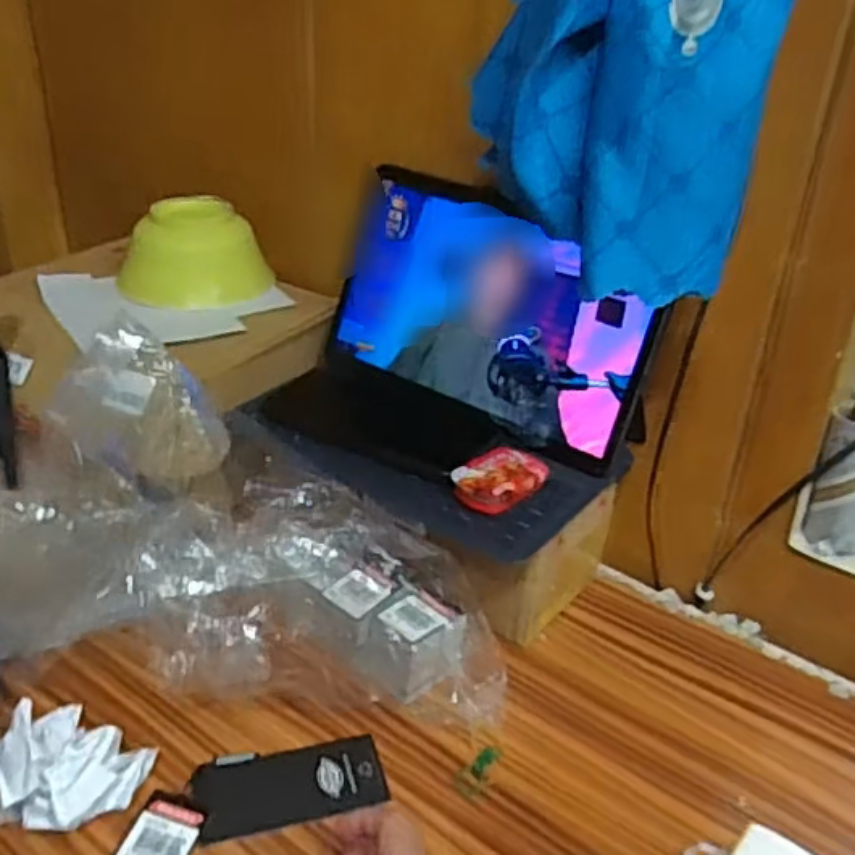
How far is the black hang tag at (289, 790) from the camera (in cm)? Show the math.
Opposite edges: (193, 805), (382, 765)
True span: about 11.5 cm
Span in the image = sqrt((382 - 193)^2 + (805 - 765)^2) = 193 px
Focal length: about 910 px
Depth = focal length * true span / span in the image = 910 * 11.5 / 193 = 54.2 cm
